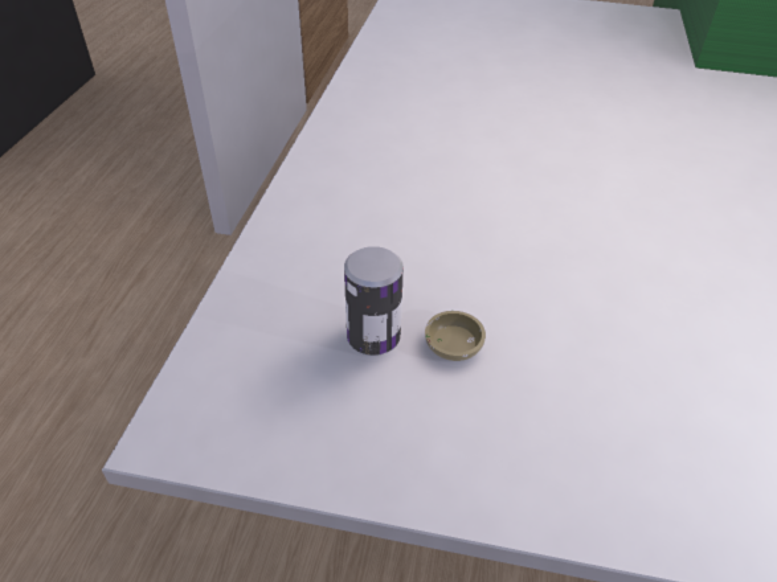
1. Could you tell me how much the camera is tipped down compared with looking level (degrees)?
44
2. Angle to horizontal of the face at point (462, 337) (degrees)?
0
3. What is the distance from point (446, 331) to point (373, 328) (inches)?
4
